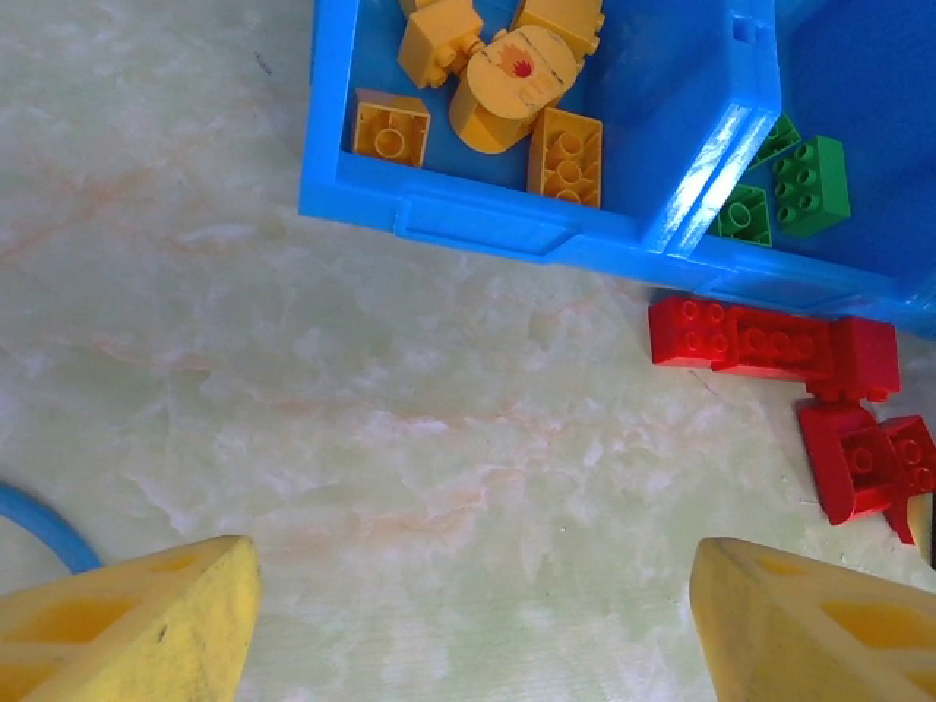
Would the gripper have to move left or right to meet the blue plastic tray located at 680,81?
Right
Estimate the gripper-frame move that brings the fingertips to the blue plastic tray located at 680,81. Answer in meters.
0.083 m right, 0.055 m up, 0.193 m forward
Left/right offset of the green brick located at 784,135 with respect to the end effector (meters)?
0.181 m right
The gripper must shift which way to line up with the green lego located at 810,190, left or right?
Right
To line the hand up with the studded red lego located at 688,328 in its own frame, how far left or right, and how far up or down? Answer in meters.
0.106 m right, 0.059 m down
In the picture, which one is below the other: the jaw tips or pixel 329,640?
Pixel 329,640
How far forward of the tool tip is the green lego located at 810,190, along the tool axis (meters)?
0.263 m
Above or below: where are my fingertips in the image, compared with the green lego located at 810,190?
Below
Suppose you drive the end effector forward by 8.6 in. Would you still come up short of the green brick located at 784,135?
Yes
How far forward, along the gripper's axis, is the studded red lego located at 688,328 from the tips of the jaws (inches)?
7.5 in
